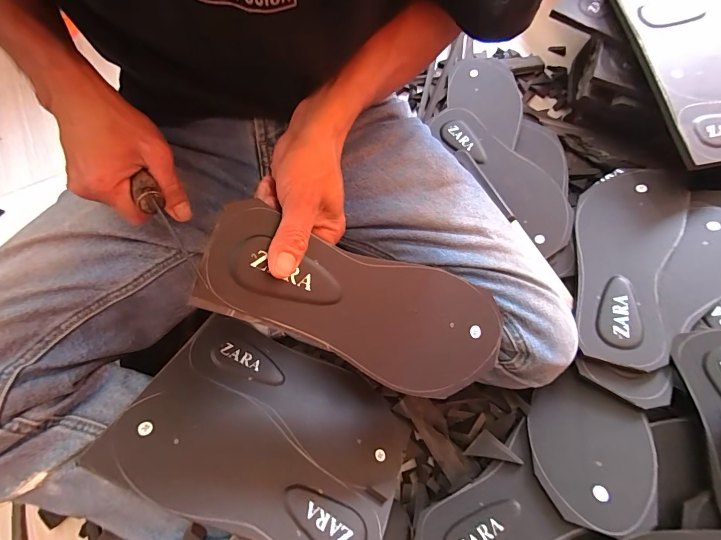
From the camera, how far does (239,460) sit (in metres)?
0.32

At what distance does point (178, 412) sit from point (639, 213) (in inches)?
21.26

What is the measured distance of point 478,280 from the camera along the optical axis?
13.23 inches

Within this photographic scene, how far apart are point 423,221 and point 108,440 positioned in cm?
33.3

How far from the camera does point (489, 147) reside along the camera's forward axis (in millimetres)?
478

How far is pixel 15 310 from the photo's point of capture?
0.933ft

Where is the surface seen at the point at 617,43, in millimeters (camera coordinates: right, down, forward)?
(335, -298, 449)

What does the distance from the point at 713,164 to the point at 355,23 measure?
38.0cm

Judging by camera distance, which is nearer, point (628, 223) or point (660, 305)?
point (660, 305)

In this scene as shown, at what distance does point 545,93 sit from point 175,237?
1.916ft

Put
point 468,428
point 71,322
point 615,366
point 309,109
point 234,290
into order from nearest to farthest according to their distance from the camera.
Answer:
point 234,290, point 309,109, point 71,322, point 615,366, point 468,428

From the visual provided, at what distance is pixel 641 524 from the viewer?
11.40 inches

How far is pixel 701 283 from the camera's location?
1.193 ft

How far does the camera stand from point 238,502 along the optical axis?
0.30 m

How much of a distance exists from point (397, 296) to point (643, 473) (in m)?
0.26

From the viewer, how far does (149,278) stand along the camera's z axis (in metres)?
0.34

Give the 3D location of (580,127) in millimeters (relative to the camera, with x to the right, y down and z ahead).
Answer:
(323, -210, 508)

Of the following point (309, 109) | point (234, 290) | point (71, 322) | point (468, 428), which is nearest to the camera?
point (234, 290)

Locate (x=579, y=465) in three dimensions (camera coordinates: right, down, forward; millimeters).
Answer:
(202, 180, 330)

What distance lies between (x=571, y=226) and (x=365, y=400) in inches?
12.55

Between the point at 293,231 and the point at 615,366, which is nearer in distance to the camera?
the point at 293,231

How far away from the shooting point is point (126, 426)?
0.30 metres

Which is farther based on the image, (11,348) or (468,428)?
(468,428)
